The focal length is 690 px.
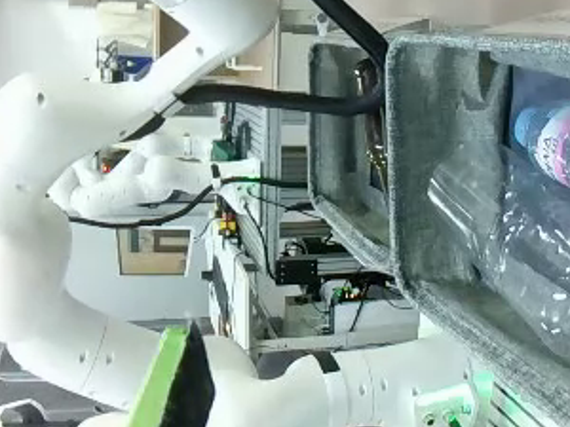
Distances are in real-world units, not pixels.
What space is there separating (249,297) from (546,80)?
7.513 ft

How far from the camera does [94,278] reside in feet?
17.109

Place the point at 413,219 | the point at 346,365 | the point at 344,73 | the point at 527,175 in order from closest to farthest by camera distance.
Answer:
the point at 527,175 → the point at 413,219 → the point at 344,73 → the point at 346,365

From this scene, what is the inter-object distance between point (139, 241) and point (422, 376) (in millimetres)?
2582

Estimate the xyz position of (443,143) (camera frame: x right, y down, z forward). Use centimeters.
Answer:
(13.5, -5.9, 57.1)

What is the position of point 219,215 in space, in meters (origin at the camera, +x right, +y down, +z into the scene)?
(-0.273, 0.010, 2.835)

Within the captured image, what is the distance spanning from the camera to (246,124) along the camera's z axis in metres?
2.505

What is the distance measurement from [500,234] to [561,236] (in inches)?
3.42

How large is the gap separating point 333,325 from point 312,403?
1918 millimetres

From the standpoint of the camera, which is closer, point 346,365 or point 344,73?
point 344,73

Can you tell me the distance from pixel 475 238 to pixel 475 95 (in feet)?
0.418

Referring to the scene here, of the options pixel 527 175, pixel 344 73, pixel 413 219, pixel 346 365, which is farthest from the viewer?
pixel 346 365

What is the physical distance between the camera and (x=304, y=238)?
8.590 feet

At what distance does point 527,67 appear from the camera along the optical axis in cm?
49.5

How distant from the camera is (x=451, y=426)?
2.945 feet

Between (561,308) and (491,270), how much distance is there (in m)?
0.099

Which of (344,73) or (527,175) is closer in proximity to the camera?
(527,175)

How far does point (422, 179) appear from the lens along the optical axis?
57.3 centimetres

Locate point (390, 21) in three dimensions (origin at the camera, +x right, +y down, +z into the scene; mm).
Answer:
(125, -232, 800)

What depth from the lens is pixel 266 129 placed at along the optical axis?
2254 mm

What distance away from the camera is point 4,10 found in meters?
5.108

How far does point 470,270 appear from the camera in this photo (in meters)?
0.591
